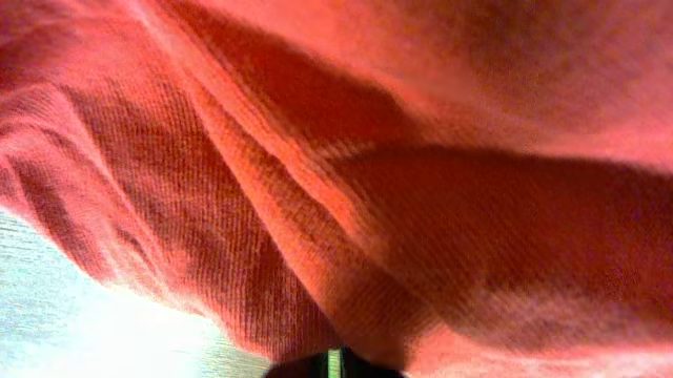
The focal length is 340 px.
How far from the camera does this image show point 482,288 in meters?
0.074

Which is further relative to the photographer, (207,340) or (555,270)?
(207,340)

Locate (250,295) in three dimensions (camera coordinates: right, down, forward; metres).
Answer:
(-0.021, 0.026, 0.083)

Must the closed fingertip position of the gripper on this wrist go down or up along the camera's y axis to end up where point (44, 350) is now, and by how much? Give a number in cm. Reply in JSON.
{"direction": "down", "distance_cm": 4.2}

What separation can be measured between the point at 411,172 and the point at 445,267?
2.2 cm

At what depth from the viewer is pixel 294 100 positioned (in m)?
0.070

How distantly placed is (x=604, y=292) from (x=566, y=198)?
24 millimetres

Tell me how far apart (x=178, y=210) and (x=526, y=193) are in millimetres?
79

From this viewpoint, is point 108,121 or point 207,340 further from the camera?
point 207,340

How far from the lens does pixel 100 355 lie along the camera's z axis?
157mm

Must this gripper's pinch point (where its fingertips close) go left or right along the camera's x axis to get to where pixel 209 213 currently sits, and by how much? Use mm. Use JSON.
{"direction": "left", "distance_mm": 29}

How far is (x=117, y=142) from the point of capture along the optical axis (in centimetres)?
7.6

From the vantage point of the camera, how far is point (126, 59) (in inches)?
2.87

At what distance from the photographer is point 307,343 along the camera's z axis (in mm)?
66

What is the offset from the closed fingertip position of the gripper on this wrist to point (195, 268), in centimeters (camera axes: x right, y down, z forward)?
(-3.3, -1.5, -1.3)

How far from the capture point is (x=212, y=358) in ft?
0.465

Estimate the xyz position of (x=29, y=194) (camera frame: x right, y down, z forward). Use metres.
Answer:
(-0.077, 0.001, 0.085)

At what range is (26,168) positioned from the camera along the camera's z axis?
0.083 m

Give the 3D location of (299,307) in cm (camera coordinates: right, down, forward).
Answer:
(-0.9, 2.8, 8.1)

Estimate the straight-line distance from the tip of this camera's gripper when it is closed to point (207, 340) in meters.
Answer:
0.066

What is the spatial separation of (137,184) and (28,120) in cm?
3.0

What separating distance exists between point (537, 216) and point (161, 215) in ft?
0.281

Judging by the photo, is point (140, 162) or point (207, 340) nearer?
point (140, 162)

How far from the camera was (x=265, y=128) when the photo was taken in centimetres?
7.0

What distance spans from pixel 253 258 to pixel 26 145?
6.1cm
